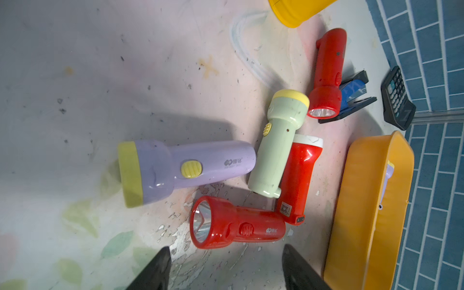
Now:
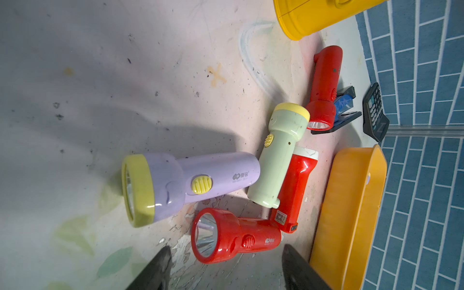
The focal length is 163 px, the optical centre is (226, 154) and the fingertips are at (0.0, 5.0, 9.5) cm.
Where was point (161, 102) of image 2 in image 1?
[154, 95]
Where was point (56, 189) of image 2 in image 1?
[62, 175]
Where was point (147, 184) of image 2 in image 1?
[134, 166]
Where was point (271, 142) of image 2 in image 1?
[270, 130]
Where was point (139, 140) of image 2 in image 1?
[134, 131]
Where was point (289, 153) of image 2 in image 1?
[288, 140]
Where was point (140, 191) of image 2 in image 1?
[127, 171]
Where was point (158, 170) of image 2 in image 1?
[146, 153]
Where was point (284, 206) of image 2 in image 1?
[289, 198]
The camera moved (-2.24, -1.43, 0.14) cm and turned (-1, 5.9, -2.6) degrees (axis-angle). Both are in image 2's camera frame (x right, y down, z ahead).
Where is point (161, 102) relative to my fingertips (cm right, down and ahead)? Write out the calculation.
In image 1: (154, 95)
Lens distortion: small
With the camera's turn undone = (154, 95) rotated by (1, -5.9, 2.6) degrees = (135, 85)
Parallax in x = 135 - 161 = -26 px
Pixels from centre = 135 - 226 = -91 px
Depth = (focal length · move right - pixels from centre · move ahead) / parallax = (163 · (-2.24) - (-91) · 0.14) / (-26) = (-365.12 - (-12.74)) / (-26) = -352.38 / (-26) = 13.6 cm
Right of the camera ≈ -5.4 cm
Down from the camera ≈ -4.1 cm
From the fingertips = (right, down, depth) - fingertips = (-5.4, -4.1, 13.6) - (0.0, 5.0, 9.5) = (-5.4, -9.1, 4.1) cm
Between the fingers? no
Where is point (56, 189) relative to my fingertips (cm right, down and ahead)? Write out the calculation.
In image 1: (62, 175)
Lens distortion: small
With the camera's turn undone = (62, 175) rotated by (1, -5.9, 2.6) degrees = (24, 166)
Parallax in x = 24 - 56 = -32 px
Pixels from centre = 24 - 226 = -202 px
Depth = (focal length · move right - pixels from centre · move ahead) / parallax = (163 · (-2.24) - (-202) · 0.14) / (-32) = (-365.12 - (-28.28)) / (-32) = -336.84 / (-32) = 10.5 cm
Right of the camera ≈ -11.0 cm
Down from the camera ≈ 2.1 cm
From the fingertips = (right, down, depth) - fingertips = (-11.0, 2.1, 10.5) - (0.0, 5.0, 9.5) = (-11.0, -2.9, 1.0) cm
Between the fingers? no
